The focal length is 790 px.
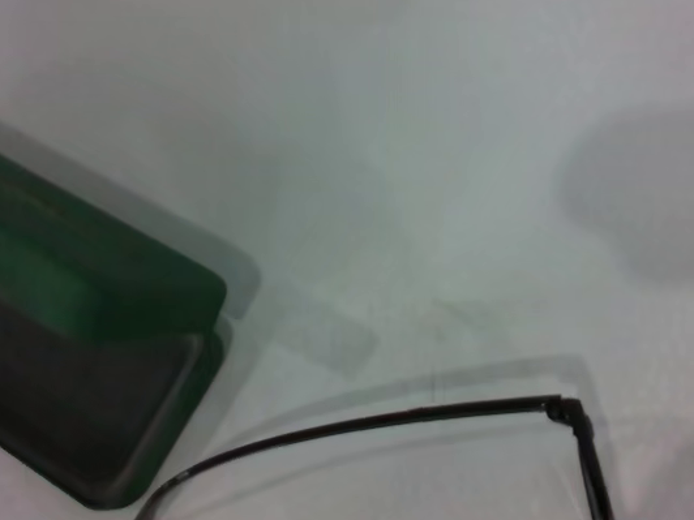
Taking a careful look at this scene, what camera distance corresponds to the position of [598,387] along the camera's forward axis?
0.806 feet

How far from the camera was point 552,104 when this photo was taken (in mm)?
277

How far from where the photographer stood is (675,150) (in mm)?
260

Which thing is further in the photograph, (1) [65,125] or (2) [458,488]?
(1) [65,125]

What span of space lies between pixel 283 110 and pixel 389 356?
0.337 ft

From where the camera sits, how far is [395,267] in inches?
10.77

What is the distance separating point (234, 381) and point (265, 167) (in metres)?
0.08

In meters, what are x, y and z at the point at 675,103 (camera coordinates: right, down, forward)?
(0.109, -0.052, 0.263)

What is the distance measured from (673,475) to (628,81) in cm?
13.0

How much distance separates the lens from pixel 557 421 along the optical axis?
0.24 metres

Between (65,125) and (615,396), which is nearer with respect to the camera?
(615,396)

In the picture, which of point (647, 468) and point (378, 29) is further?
point (378, 29)

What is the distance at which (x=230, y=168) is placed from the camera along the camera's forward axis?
0.30 metres

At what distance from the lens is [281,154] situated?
29.5 centimetres

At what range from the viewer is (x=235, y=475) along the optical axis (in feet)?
0.85

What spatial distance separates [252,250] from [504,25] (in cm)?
12.3

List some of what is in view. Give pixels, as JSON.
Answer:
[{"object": "case", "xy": [67, 357]}]

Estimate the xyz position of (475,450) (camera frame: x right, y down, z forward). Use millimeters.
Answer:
(40, 60, 245)
